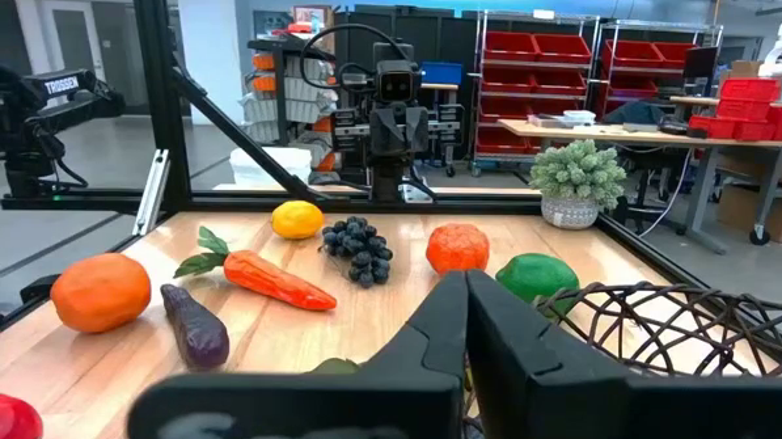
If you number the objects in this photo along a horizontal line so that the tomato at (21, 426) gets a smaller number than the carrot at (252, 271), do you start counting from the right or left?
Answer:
left
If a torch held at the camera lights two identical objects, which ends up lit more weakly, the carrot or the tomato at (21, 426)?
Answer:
the carrot
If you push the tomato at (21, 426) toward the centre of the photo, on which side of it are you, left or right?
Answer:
left
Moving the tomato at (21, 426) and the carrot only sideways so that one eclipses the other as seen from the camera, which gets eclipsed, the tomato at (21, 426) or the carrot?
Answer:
the carrot
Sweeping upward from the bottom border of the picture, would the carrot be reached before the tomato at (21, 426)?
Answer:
no
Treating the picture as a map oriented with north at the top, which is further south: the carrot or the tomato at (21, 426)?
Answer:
the tomato
